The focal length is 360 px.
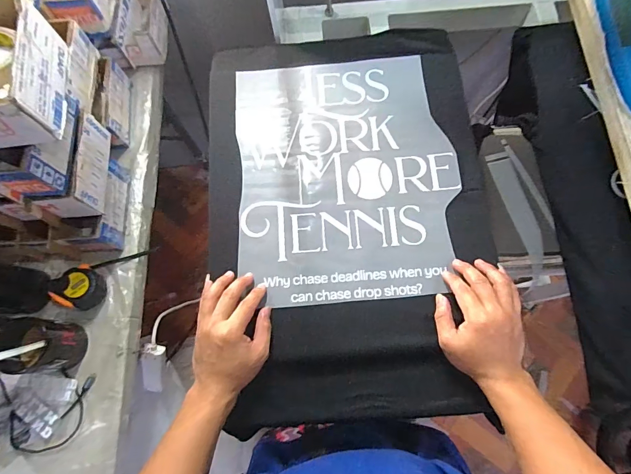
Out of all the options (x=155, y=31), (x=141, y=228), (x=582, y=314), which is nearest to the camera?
(x=582, y=314)

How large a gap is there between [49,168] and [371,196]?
443 mm

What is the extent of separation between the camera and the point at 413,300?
48.7 centimetres

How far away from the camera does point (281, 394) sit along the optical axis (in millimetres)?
480

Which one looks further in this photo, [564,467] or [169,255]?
[169,255]

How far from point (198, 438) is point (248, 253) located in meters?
0.236

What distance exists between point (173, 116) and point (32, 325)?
697 millimetres

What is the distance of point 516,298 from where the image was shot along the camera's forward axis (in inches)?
17.64

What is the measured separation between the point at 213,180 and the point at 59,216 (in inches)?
10.17

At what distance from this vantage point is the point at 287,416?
1.569 ft

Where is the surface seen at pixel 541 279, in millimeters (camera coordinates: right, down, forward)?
(807, 151, 1285)

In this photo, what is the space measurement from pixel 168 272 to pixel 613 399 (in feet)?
4.284

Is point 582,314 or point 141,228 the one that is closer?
point 582,314

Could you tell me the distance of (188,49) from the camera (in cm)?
86.0

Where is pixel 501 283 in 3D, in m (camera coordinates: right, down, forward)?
(0.234, 0.058, 0.453)

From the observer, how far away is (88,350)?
0.632 metres

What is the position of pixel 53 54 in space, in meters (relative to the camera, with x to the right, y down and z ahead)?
(-0.333, -0.231, 0.475)

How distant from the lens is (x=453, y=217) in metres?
0.517

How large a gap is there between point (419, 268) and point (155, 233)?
111.2cm

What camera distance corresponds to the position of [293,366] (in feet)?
1.592

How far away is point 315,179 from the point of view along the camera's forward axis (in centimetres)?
54.6

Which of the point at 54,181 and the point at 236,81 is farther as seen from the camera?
the point at 236,81

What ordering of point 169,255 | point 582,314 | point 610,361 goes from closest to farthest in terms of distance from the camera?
point 610,361
point 582,314
point 169,255
